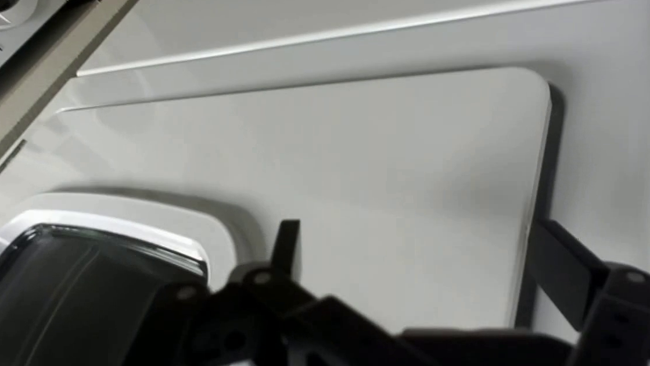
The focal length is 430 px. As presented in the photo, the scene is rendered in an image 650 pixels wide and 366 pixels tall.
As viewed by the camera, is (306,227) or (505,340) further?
(306,227)

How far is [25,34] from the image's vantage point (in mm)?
2202

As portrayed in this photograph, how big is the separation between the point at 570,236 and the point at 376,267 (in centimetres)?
9.4

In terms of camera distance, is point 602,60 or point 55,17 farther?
point 55,17

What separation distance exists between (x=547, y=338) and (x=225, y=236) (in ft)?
0.628

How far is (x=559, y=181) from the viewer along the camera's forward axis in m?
0.206

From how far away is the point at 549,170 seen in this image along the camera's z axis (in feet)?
0.692

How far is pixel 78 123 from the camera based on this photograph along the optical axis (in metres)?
0.492

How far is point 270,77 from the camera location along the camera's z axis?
376mm

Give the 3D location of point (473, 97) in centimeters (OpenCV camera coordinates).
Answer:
(8.5, -4.9, 24.3)

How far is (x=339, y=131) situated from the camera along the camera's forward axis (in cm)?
27.7

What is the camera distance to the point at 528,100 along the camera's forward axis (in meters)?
0.224

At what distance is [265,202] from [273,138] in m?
0.055

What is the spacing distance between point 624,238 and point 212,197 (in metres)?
0.241

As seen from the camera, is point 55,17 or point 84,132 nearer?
point 84,132

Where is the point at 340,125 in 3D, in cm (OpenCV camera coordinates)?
(1.0, -3.7, 28.0)

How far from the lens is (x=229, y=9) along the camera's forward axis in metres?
0.503

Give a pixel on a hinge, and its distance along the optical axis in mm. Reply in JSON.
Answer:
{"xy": [7, 160], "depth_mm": 530}
